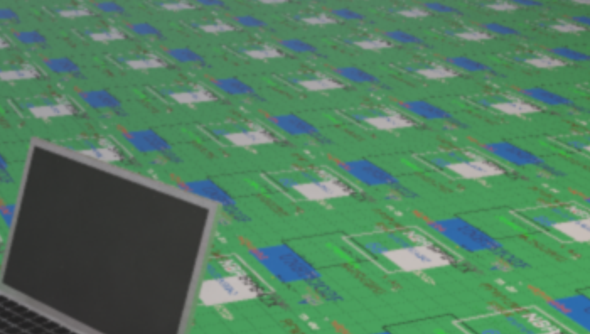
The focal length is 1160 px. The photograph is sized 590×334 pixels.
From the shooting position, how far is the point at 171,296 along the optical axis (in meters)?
1.181

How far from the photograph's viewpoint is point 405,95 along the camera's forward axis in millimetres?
2266

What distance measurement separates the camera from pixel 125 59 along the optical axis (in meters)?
2.466

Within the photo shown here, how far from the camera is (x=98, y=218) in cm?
125.9

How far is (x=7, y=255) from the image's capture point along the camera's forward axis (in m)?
1.347

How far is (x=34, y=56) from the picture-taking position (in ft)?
8.104
